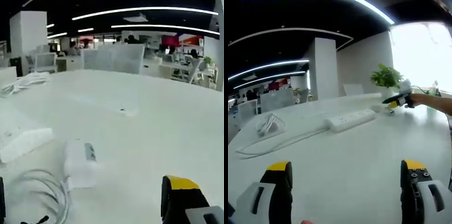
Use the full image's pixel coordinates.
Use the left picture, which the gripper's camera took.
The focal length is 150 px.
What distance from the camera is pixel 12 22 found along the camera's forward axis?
12.181 feet

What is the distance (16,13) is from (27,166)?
577.2 centimetres

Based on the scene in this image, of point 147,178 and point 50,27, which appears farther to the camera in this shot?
point 50,27

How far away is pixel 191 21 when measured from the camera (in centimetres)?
345.0

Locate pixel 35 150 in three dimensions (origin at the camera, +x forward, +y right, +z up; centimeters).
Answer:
(19.4, -11.0, -5.8)

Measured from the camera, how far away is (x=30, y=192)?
0.407 ft

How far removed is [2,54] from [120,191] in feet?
19.159

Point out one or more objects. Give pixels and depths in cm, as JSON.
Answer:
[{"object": "charger", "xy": [83, 161], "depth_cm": 13.6}]

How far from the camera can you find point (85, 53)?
1736mm

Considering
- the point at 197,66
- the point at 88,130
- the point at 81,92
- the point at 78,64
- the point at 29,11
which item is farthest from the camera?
the point at 29,11

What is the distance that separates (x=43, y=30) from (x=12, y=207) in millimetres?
5397

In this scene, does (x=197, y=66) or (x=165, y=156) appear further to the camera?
(x=197, y=66)

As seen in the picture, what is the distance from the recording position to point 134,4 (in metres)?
3.793

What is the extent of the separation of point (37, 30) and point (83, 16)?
1.686m

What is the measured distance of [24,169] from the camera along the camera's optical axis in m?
0.157

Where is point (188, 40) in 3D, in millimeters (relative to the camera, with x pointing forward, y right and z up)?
(3703, 2409, 2107)

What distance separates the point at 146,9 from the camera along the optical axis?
12.746 ft

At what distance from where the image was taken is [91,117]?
312 mm
